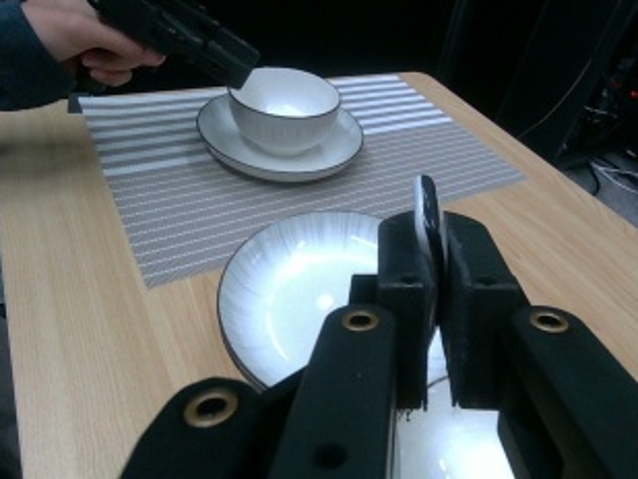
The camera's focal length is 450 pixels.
the bowl at pixel column 285, row 104, width
Answer in m. No need to be exact. -> approximately 0.10 meters
What is the distance between the camera and the bowl at pixel column 285, row 104 in m? No need to be exact. -> approximately 0.51 meters
